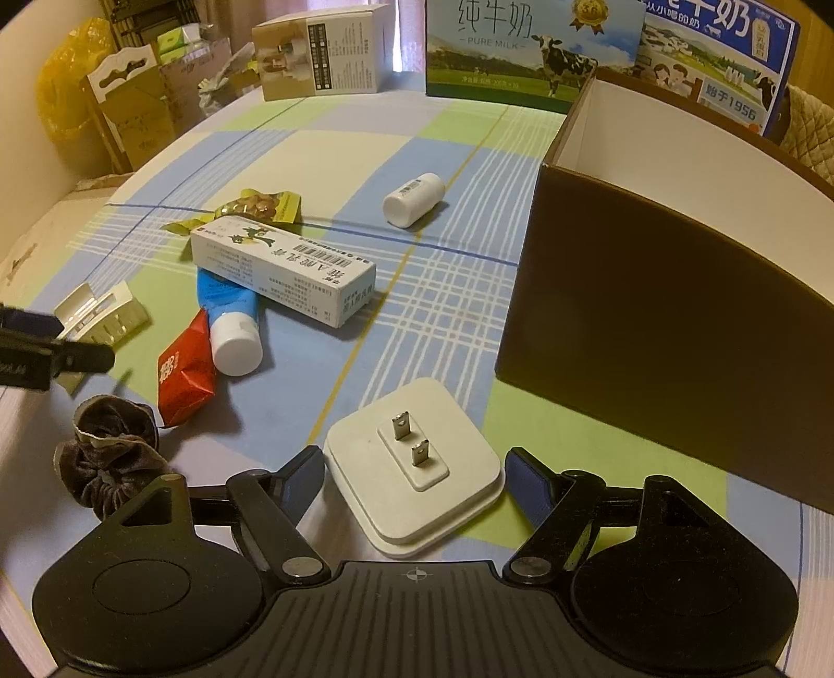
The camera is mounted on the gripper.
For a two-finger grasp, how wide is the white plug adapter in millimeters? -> 54
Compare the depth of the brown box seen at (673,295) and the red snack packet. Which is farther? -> red snack packet
